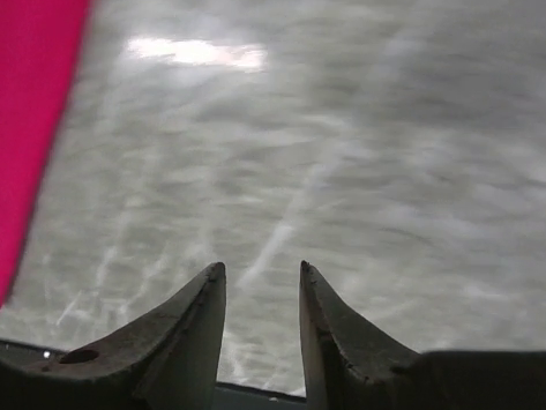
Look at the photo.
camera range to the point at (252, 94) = 20.8 centimetres
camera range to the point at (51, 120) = 23.0 centimetres
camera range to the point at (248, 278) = 27.4 centimetres
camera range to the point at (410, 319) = 27.2 centimetres
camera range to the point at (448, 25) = 17.9 centimetres
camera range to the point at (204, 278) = 12.7 centimetres
